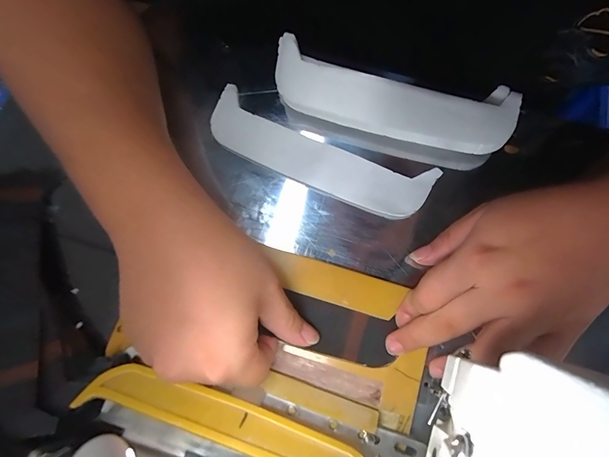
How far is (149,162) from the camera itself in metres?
0.25

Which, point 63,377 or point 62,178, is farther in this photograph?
point 62,178

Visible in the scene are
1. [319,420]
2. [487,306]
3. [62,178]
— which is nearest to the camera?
[487,306]

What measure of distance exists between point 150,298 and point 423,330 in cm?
17.0

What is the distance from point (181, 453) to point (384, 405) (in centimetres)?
14.1

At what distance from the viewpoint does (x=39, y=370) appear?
0.25 meters

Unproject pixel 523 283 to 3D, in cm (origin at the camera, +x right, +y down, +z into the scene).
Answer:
(13.0, 3.2, 19.3)

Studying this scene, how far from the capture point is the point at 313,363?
0.25 meters

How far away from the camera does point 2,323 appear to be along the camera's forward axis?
0.26 m

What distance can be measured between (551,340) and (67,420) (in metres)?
0.31

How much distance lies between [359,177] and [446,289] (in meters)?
0.12

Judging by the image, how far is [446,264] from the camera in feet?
0.72

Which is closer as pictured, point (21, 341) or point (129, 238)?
point (129, 238)

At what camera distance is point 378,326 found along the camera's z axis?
0.840 ft

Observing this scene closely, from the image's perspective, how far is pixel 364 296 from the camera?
25.7cm

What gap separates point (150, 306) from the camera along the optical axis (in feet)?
0.66

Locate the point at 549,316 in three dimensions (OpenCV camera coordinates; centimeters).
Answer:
(14.6, 5.2, 19.3)

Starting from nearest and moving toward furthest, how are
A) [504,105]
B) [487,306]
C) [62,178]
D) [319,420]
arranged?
[487,306] < [319,420] < [504,105] < [62,178]

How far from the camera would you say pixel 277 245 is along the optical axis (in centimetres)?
27.7

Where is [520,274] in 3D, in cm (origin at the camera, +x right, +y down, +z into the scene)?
(12.8, 2.7, 19.4)

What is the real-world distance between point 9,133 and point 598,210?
449 mm

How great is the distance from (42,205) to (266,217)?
0.18 meters

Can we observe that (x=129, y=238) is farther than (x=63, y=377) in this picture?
No
